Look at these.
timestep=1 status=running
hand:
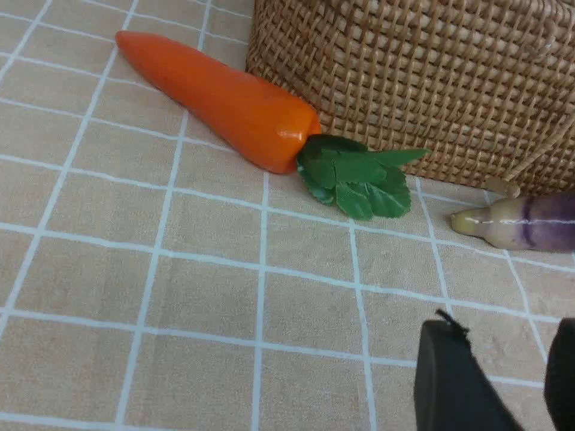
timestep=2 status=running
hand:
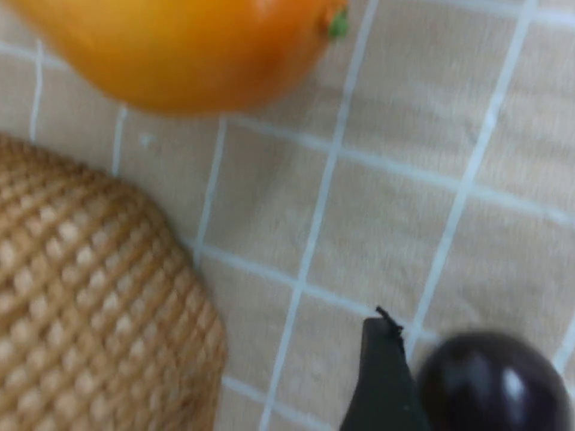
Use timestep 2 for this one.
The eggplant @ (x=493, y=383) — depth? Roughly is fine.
about 5 inches
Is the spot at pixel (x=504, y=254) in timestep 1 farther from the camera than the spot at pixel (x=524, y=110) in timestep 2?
yes
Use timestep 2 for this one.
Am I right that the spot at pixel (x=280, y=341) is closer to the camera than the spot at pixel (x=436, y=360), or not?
no
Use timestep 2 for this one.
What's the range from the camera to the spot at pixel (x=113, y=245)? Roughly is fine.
about 6 inches
